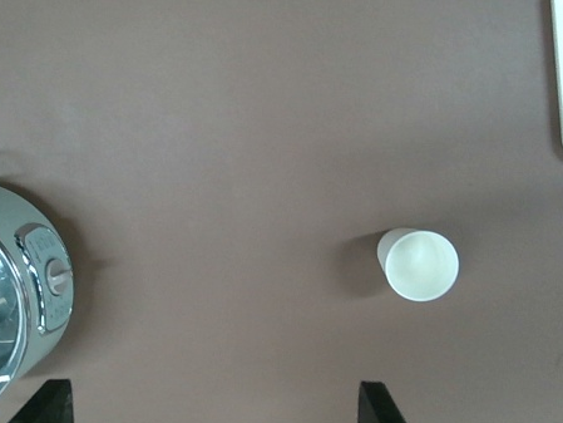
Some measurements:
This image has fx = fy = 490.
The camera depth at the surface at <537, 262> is 24 inches.
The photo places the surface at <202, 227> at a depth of 23 inches.
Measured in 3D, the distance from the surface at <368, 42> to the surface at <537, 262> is 13 inches.
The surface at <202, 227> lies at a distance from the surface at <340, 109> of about 9 inches.
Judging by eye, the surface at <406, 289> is 21 inches from the camera.
